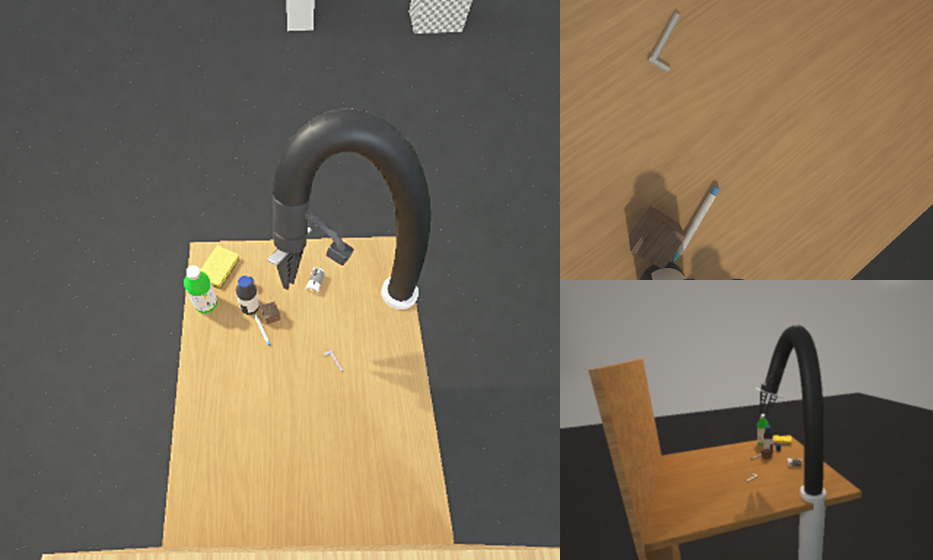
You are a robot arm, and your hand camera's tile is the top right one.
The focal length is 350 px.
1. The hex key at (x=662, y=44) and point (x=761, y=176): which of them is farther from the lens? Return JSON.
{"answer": "point (x=761, y=176)"}
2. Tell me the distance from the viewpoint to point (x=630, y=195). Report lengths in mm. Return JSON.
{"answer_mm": 354}
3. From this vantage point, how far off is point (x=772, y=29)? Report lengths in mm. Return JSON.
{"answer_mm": 389}
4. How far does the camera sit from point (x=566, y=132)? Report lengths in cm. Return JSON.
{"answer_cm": 32.4}
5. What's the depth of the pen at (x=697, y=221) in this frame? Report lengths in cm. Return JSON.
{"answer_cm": 37.6}
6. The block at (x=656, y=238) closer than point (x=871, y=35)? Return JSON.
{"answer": true}
